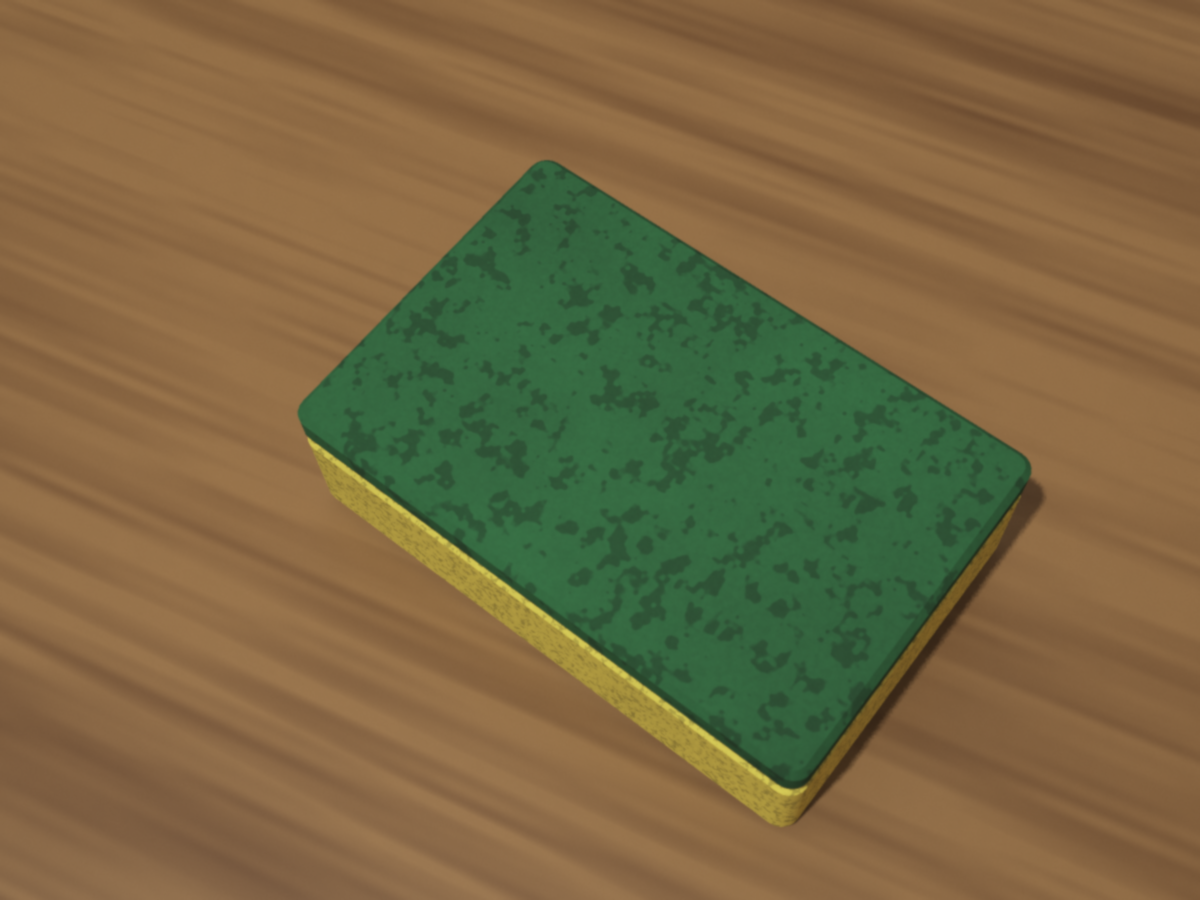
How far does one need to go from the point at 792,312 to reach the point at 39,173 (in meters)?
0.14

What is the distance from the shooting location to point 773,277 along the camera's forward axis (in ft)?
0.84

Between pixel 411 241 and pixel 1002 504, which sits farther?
pixel 411 241

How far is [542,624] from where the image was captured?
216 millimetres

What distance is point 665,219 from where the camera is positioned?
0.26m

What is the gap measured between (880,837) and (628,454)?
62mm

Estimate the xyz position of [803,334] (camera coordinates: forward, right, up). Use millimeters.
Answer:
(222, 28, 16)

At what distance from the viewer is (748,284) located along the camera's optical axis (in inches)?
8.92

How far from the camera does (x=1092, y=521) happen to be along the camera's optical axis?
0.24 meters

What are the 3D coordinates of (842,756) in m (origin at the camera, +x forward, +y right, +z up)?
(0.218, 0.033, -0.042)

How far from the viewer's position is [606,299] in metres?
0.23

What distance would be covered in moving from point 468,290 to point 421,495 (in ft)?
0.11

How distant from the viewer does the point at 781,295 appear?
256 mm

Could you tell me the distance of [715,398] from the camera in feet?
0.72

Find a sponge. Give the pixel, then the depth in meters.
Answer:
(665, 482), 0.213 meters

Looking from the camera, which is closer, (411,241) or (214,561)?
(214,561)

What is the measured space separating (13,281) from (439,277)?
0.08m

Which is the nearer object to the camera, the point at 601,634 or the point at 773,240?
the point at 601,634
